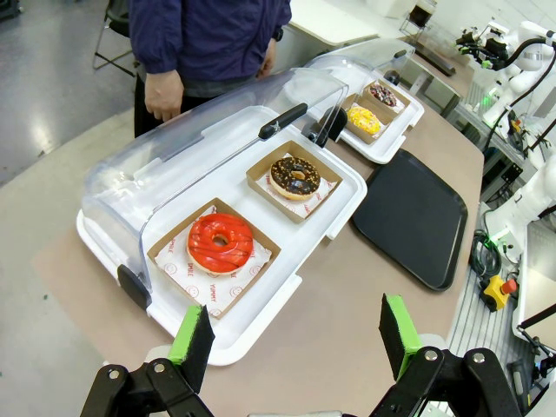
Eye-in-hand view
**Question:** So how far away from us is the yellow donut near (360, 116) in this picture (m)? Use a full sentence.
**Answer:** The yellow donut near (360, 116) lies at roughly 0.738 meters from the camera.

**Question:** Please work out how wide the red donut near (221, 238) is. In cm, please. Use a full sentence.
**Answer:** A gripper closing on the red donut near (221, 238) needs an opening of about 9.1 centimeters.

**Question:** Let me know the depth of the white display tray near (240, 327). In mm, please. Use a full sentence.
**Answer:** The white display tray near (240, 327) lies at roughly 401 millimeters from the camera.

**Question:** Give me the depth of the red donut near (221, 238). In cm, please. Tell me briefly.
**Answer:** The depth of the red donut near (221, 238) is 44.3 centimeters.

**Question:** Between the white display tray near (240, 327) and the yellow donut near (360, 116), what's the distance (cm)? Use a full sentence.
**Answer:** Going straight from the white display tray near (240, 327) to the yellow donut near (360, 116) covers 57.6 centimeters.

